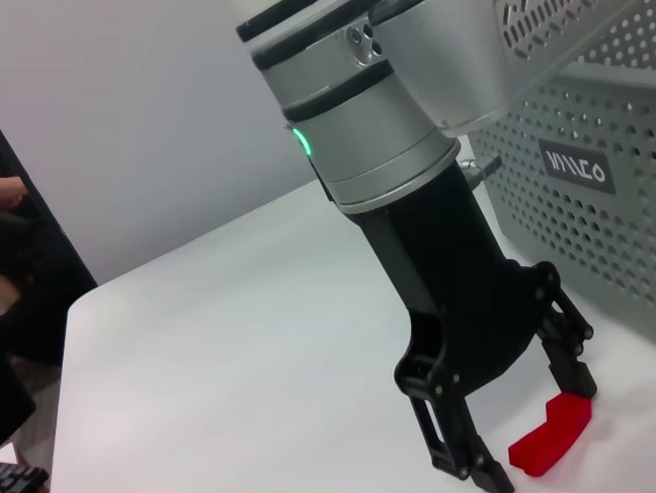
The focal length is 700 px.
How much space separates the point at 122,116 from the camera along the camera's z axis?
2.491 ft

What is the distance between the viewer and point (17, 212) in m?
2.108

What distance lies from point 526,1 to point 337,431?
0.862 feet

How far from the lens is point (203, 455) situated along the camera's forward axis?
0.434 meters

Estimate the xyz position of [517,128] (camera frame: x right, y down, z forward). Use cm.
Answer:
(10.4, -6.5, 38.3)

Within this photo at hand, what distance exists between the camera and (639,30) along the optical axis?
51.7cm

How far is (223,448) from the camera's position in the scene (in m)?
0.433

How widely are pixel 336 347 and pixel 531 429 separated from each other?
0.532ft

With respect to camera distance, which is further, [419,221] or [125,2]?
[125,2]

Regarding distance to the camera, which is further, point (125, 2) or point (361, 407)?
point (125, 2)

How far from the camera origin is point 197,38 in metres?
0.746

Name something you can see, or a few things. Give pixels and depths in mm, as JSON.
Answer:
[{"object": "block", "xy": [552, 442], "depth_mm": 330}]

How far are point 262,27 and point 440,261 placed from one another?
10.9 cm

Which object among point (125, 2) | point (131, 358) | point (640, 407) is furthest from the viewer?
point (125, 2)

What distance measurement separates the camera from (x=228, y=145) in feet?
2.600

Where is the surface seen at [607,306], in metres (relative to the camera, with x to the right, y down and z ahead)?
(0.154, 0.033, 0.385)

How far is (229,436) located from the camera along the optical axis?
17.36 inches

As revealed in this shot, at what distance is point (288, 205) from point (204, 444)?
0.343 m
